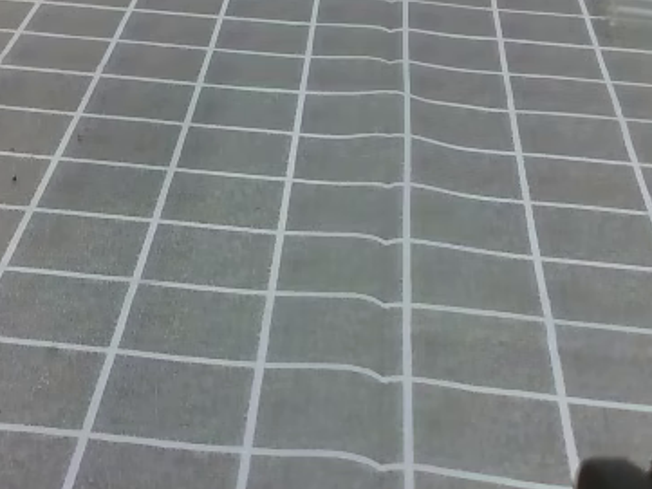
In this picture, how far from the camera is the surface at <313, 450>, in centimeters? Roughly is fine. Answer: About 31 cm from the camera.
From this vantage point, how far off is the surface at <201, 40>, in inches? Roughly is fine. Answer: Close to 21 in.
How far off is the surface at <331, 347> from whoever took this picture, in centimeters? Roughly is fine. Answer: Around 35 cm.
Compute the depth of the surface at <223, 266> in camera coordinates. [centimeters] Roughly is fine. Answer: Its depth is about 38 cm.
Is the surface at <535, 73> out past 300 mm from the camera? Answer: yep
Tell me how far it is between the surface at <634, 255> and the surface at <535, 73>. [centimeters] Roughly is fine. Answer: roughly 15 cm
